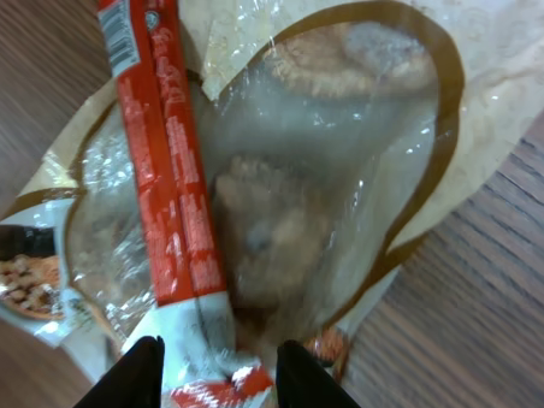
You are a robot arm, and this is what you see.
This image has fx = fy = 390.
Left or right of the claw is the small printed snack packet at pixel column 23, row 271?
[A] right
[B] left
B
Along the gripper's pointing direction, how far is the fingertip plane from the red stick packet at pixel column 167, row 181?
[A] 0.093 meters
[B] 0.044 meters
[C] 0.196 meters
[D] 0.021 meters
B
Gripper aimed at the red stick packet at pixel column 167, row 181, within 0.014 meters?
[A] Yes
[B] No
B
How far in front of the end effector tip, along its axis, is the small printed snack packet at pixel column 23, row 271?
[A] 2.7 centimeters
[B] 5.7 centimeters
B
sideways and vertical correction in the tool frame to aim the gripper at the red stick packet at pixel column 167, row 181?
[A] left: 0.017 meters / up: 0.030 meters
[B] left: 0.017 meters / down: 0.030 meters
A
